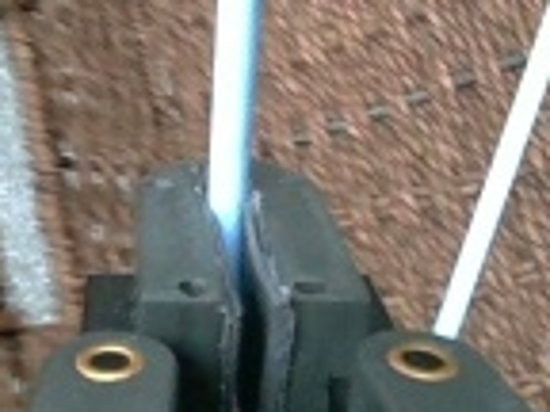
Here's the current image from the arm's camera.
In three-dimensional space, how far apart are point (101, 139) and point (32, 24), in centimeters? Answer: 3.7
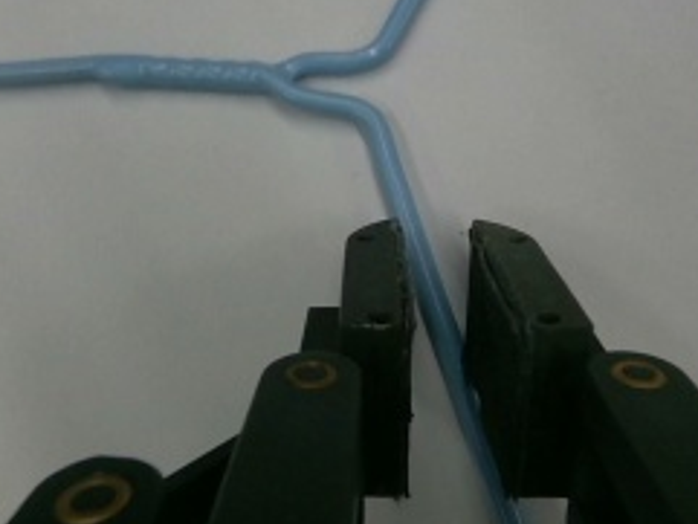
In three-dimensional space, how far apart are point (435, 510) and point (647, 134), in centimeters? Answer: 7.8
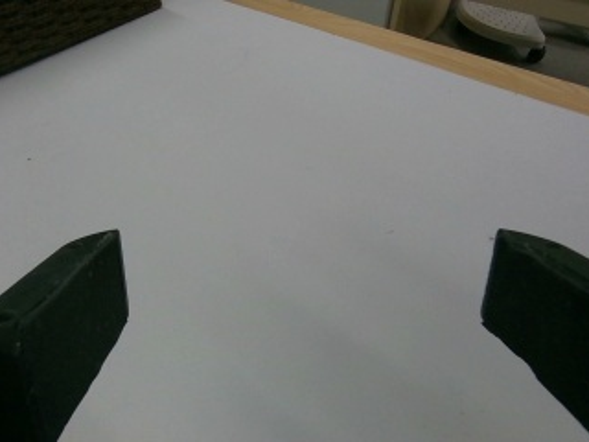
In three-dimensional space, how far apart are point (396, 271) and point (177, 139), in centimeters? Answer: 20.2
